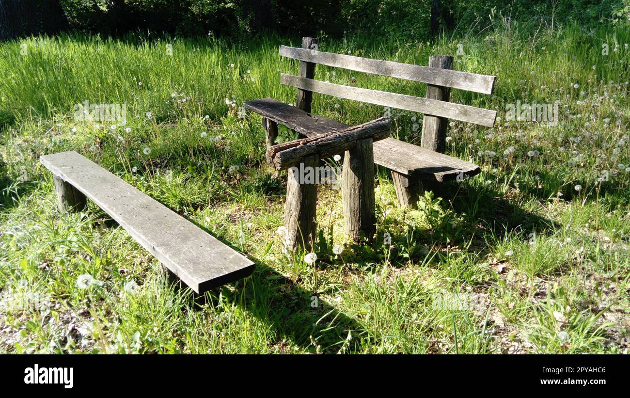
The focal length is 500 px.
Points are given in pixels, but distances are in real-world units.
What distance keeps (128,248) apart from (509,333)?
2.59m

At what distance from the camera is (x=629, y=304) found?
293 cm

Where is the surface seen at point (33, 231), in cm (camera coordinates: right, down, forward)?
(-207, 24, 367)

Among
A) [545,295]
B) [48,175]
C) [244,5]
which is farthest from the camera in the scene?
[244,5]

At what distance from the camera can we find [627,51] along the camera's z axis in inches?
234

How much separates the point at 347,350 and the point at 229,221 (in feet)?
5.74

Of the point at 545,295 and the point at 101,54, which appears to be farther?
the point at 101,54

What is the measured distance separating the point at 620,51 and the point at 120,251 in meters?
6.07

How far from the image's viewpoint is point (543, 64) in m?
5.89

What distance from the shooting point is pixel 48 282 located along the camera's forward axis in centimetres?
321

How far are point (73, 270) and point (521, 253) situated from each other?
299 cm

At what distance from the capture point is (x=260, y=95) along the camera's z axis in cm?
589

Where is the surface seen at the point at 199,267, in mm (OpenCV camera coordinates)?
(-594, 354, 2559)

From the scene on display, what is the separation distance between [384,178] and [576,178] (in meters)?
1.65

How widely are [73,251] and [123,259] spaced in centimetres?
39

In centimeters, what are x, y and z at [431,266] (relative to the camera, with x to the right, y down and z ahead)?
(81, 47, 344)

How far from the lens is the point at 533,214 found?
4.01 metres

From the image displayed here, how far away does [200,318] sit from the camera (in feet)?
9.47

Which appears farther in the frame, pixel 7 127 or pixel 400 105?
pixel 7 127

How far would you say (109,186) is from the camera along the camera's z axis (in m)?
3.71

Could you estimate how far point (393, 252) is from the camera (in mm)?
3588

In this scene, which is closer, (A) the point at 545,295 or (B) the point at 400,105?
(A) the point at 545,295

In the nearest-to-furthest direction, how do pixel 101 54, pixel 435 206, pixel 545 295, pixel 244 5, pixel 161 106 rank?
pixel 545 295 < pixel 435 206 < pixel 161 106 < pixel 101 54 < pixel 244 5
